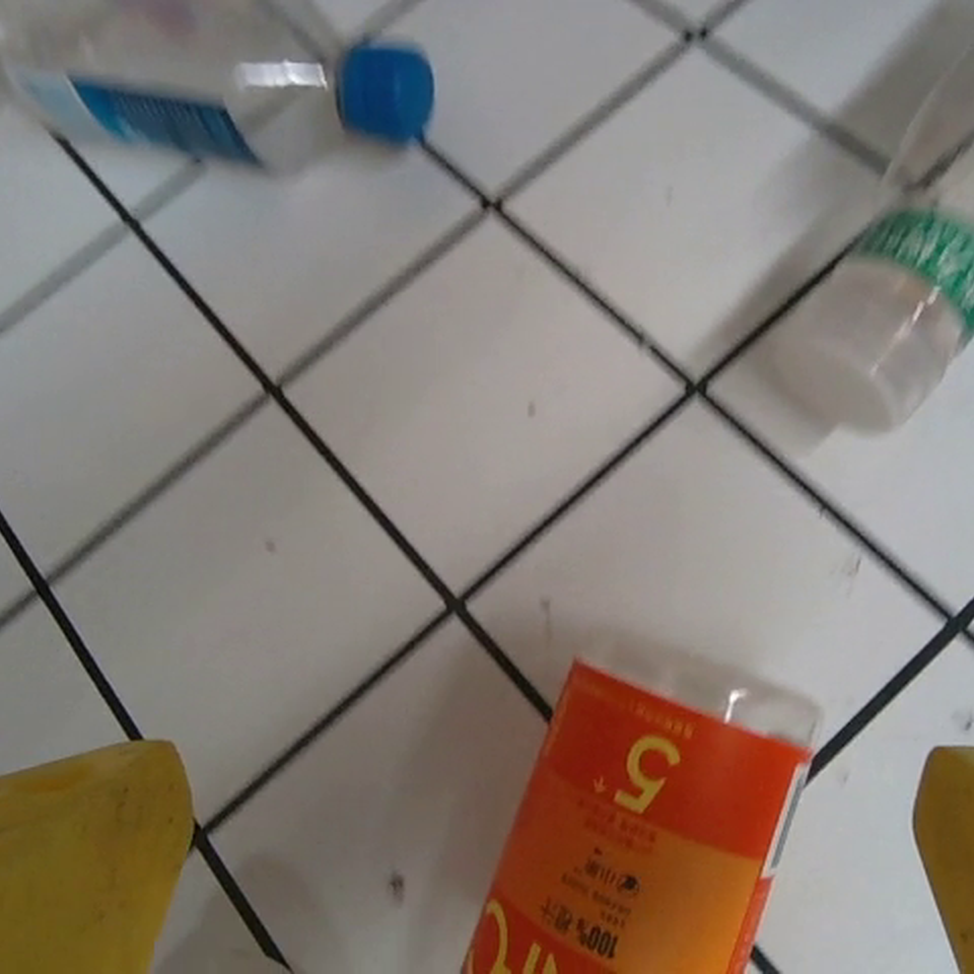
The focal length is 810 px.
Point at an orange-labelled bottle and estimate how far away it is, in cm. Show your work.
Pixel: (656, 822)
Endpoints: (525, 795), (771, 877)
Apparent size = sqrt((771 - 525)^2 + (877 - 795)^2) = 259 px
Actual size: about 5.4 cm
Distance from the camera = focal length * actual size / apparent size = 810 * 5.4 / 259 = 16.9 cm
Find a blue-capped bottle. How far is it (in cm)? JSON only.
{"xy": [181, 70], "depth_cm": 26.6}
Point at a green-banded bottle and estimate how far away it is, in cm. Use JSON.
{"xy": [950, 266], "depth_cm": 19.8}
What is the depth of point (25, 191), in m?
0.32
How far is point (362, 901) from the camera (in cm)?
21.9
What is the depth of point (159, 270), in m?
0.29
